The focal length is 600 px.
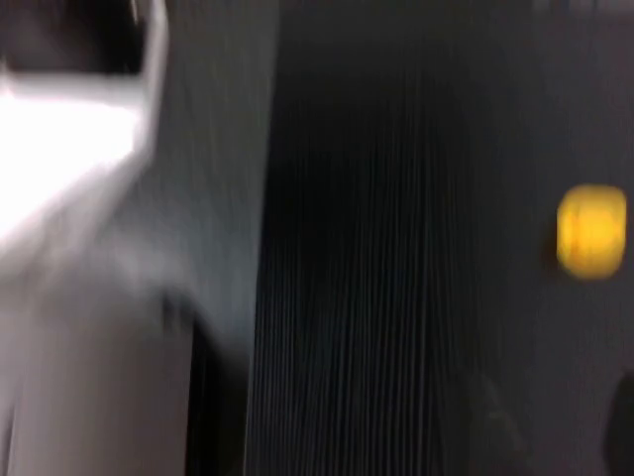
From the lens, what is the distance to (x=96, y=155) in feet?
1.594

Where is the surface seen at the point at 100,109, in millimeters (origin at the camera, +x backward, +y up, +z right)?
(-496, 111, -172)

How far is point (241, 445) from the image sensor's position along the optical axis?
423 millimetres

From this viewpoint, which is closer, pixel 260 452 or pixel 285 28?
pixel 260 452

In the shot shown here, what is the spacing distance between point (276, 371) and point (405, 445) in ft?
0.341

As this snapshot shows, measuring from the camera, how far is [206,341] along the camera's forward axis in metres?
0.446

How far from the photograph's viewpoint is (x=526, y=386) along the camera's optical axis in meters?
0.437

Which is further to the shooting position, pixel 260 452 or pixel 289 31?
pixel 289 31

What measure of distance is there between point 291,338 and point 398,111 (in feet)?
0.685

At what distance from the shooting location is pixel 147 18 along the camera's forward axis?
1.701 feet

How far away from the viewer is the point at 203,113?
49.7cm

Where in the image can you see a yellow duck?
(591, 231)

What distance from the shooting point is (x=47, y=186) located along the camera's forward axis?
1.567 ft

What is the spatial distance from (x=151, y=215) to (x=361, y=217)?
0.544ft

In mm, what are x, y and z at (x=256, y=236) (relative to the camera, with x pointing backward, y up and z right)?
(-469, 7, -42)

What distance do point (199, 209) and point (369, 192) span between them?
0.136m

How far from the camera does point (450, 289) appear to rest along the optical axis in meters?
0.458
